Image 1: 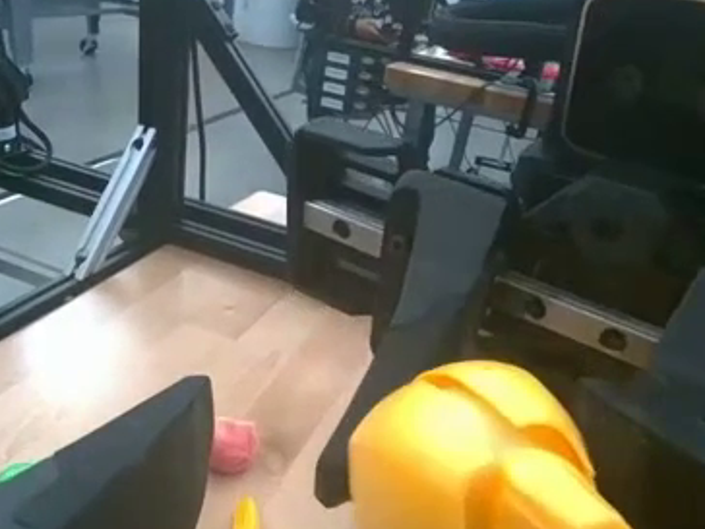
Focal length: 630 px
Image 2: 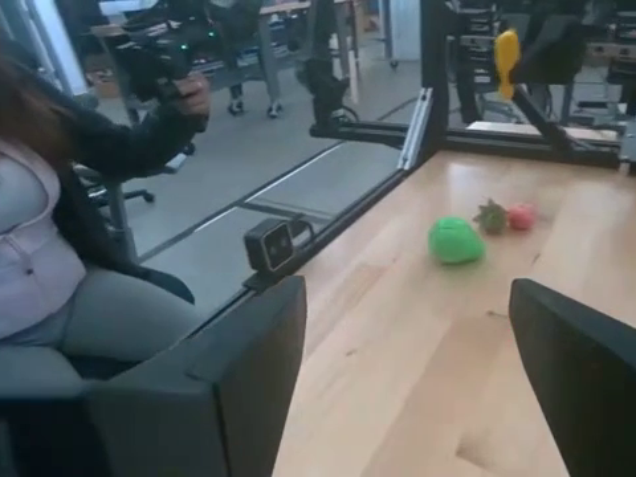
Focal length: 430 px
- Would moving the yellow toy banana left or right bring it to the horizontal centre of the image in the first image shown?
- left
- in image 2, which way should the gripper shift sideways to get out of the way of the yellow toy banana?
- left
